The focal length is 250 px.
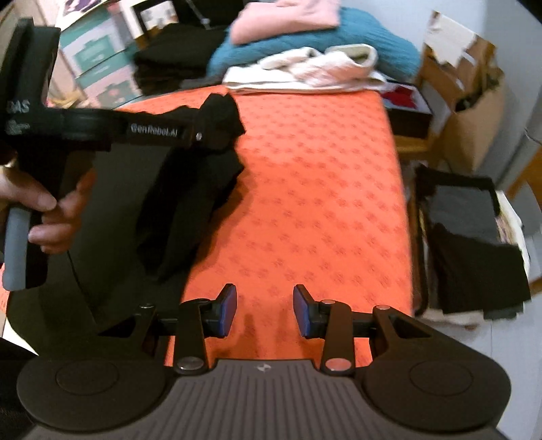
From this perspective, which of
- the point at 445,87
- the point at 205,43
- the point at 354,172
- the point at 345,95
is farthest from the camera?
the point at 445,87

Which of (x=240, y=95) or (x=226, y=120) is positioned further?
(x=240, y=95)

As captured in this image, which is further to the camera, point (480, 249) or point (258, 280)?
point (480, 249)

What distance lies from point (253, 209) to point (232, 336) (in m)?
0.140

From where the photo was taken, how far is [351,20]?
31.6 cm

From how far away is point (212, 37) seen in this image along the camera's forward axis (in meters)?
0.465

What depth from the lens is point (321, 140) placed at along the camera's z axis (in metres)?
0.329

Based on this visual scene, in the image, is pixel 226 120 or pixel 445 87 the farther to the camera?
pixel 445 87

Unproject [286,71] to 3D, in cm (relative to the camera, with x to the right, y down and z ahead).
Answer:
(4.0, -29.0, 39.7)

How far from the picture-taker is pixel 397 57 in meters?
0.315

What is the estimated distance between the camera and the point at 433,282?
46.6 cm

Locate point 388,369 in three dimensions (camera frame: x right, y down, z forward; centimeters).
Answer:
(3.1, 3.4, 5.0)

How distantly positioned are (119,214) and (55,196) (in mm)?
190

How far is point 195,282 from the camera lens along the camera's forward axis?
0.248 metres

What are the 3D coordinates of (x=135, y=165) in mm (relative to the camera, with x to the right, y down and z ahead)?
(-205, -103, 360)

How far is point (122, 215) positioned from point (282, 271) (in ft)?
0.738

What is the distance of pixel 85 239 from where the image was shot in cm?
29.7

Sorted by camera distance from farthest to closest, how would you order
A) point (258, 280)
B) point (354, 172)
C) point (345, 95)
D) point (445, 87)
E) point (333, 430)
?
point (445, 87) > point (345, 95) > point (354, 172) > point (258, 280) > point (333, 430)

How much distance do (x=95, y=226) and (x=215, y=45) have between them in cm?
46.1

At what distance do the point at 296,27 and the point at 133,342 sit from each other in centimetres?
47.4

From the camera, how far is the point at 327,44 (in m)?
0.337

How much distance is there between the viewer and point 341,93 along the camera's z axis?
38.8 cm

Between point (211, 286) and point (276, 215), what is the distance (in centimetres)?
10.2
